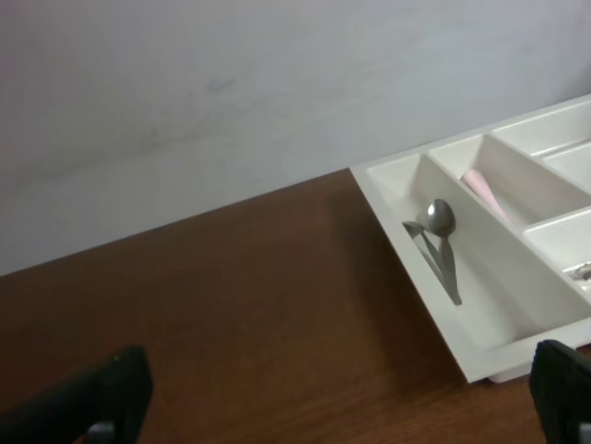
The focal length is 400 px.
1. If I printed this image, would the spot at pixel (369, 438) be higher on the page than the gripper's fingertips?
no
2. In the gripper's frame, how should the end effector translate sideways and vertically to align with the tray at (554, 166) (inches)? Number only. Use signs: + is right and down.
(8.6, 2.3)
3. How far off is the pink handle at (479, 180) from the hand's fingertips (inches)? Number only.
16.9
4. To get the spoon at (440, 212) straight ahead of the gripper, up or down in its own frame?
down
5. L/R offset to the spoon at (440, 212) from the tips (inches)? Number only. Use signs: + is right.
4.0
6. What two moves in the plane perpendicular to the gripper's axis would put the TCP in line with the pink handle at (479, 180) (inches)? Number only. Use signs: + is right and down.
(6.4, 3.8)
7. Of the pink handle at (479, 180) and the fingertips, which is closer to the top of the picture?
the pink handle at (479, 180)
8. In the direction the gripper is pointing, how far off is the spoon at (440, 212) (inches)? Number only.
12.6
